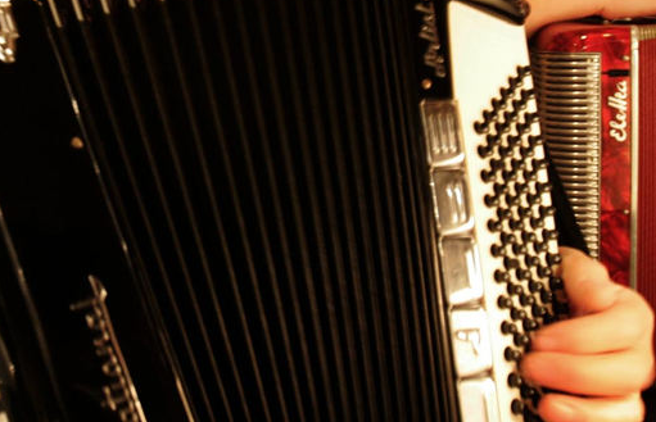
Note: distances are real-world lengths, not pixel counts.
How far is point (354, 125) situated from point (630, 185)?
68cm

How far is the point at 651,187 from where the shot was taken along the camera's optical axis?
51.3 inches

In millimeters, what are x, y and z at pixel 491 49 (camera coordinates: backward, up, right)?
(-861, 177, 175)

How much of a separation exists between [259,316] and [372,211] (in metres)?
0.16

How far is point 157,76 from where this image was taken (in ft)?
2.33

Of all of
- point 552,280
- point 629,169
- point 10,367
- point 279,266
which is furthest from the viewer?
point 629,169

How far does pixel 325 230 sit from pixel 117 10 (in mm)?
294

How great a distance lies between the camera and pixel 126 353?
688 millimetres

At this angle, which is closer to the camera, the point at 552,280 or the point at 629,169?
the point at 552,280

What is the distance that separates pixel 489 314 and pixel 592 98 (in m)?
0.59

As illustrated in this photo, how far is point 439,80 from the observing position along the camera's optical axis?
0.84m

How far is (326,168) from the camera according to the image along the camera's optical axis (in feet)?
2.59

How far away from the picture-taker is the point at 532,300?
2.89 feet

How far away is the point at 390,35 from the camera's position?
812 millimetres

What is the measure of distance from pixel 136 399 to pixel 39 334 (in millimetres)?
104

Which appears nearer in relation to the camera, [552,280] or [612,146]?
[552,280]

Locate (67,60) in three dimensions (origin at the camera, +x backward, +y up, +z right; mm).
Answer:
(-672, 134, -232)

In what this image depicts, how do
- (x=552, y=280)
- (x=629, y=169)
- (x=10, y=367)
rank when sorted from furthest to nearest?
(x=629, y=169) → (x=552, y=280) → (x=10, y=367)

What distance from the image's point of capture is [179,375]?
711mm

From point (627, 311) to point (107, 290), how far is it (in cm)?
55

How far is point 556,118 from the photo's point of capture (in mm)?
1315

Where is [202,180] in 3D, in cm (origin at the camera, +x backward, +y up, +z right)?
(-73, 3, -12)

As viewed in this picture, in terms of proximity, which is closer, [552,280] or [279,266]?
[279,266]
